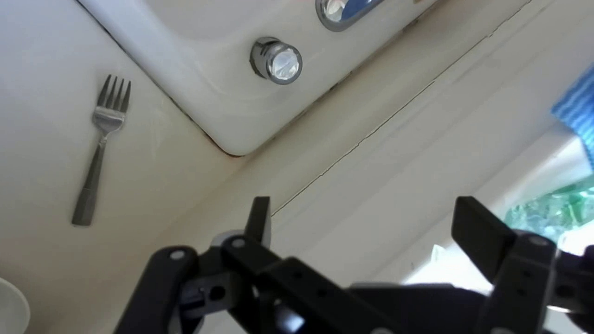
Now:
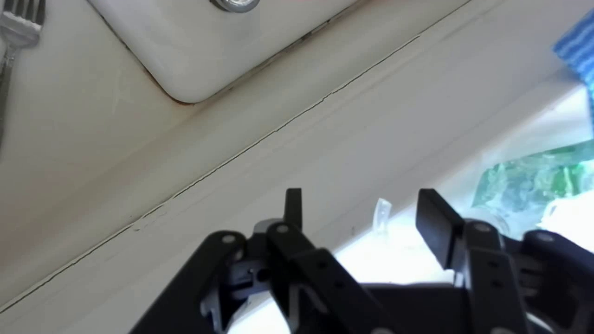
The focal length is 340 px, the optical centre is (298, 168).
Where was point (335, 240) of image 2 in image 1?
[397, 274]
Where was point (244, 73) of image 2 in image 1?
[285, 124]
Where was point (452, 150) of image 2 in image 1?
[480, 195]
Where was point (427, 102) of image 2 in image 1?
[452, 147]
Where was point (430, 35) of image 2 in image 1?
[443, 79]
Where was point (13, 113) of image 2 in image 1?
[104, 184]
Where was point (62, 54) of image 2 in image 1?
[141, 132]
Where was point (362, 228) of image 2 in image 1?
[420, 262]
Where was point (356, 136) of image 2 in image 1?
[395, 179]
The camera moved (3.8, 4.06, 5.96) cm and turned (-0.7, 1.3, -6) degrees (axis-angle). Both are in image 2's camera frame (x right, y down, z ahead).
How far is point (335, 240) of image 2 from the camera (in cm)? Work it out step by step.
In image 1: (397, 274)
Lens distortion: small
Corrected for the turn = (397, 274) rotated by (0.7, -1.3, 6) degrees = (377, 278)
Shift in x = 377 − 335 = 42 px
Pixels from centre = 377 − 298 = 79 px
Depth = (focal length × move right − pixels from centre × move ahead) / shift = (340 × 3.8 − 79 × 5.96) / 42 = (1292 − 470.84) / 42 = 821.16 / 42 = 19.6 cm
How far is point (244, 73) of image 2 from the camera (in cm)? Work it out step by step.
In image 1: (285, 124)
Lens distortion: small
Corrected for the turn = (285, 124) rotated by (0.7, -1.3, 6) degrees = (282, 118)
Shift in y = 118 − 73 = 45 px
Pixels from centre = 118 − 168 = -50 px
Depth = (focal length × move down − pixels from centre × move ahead) / shift = (340 × 4.06 − (-50) × 5.96) / 45 = (1380.4 − (-298)) / 45 = 1678.4 / 45 = 37.3 cm
